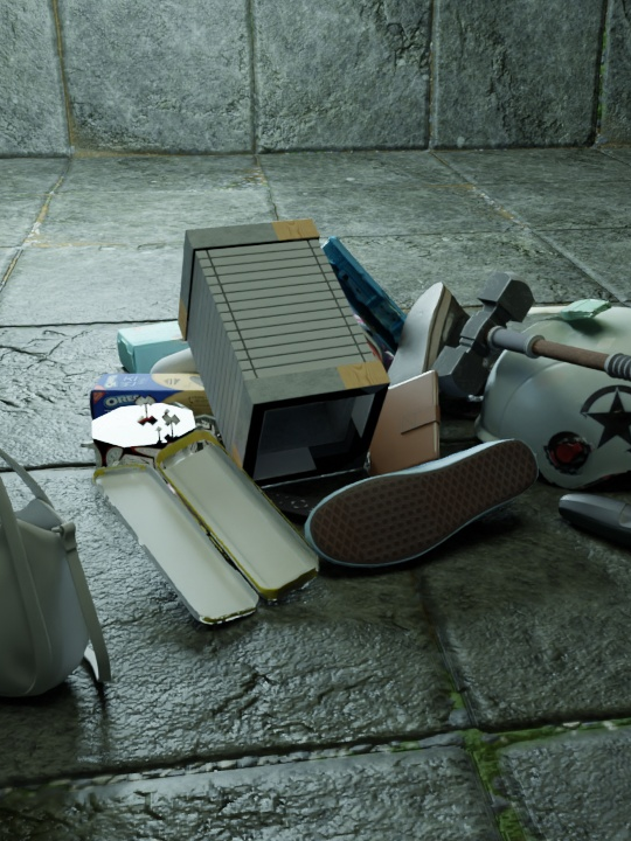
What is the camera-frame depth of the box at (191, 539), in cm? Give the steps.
Edges: (126, 457), (246, 616)
True size across the line of sight ≈ 17.8 cm
Apparent size = √((246 − 126)² + (616 − 457)²) = 199 px
Focal length ≈ 1070 px
Depth = focal length × true size / apparent size = 1070 × 17.8 / 199 = 95.7 cm
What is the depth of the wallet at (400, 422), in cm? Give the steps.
Edges: (434, 372), (372, 474)
True size across the line of sight ≈ 12.8 cm
Apparent size = √((434 − 372)² + (474 − 372)²) = 119 px
Depth = focal length × true size / apparent size = 1070 × 12.8 / 119 = 115.1 cm
